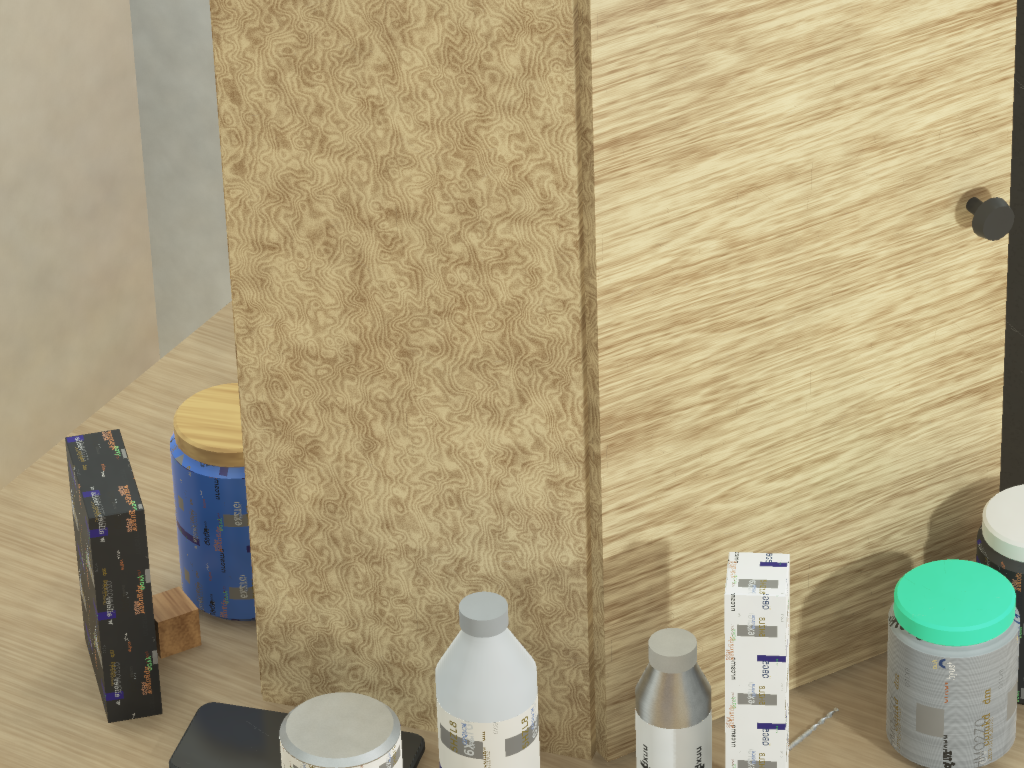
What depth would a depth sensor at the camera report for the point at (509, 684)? Roughly 2.80 m.
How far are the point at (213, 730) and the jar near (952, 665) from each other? Roughly 0.48 m.
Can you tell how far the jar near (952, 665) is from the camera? Roughly 2.86 m.
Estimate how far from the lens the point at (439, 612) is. Roughly 2.91 m.
